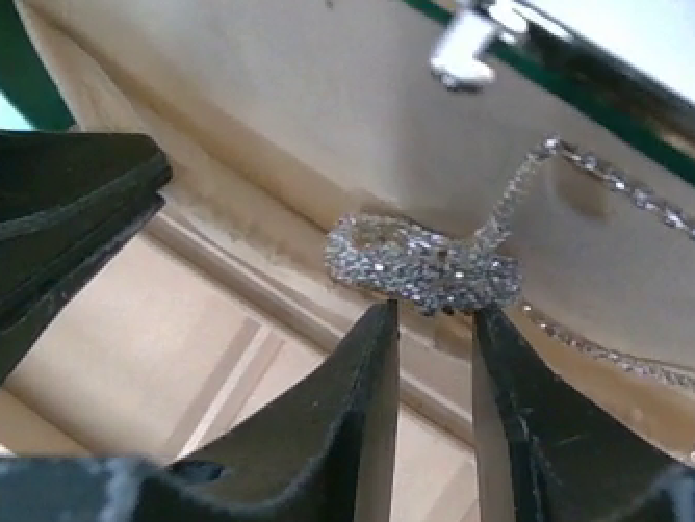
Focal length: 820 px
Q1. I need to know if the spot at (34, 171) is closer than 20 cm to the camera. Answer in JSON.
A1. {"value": true}

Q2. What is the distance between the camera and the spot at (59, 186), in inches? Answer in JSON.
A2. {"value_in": 5.8}

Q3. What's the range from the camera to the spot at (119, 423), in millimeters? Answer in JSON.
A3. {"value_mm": 275}

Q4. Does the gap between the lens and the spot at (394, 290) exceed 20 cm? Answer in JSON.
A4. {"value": false}

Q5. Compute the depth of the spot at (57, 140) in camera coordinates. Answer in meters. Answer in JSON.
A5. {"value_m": 0.159}

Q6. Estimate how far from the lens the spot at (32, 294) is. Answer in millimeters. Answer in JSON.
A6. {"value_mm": 138}

